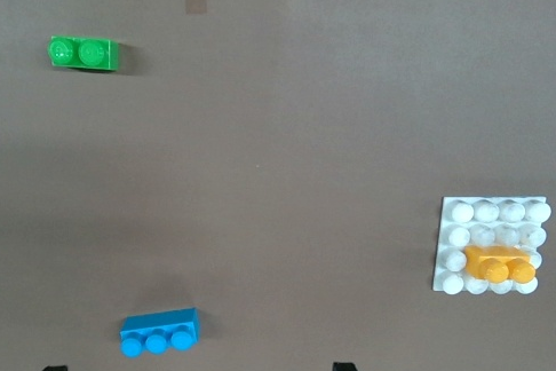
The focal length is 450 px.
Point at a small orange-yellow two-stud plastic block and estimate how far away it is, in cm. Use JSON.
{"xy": [495, 262], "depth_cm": 54.0}
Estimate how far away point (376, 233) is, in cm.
56.3
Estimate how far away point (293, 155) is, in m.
0.535
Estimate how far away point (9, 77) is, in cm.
51.0
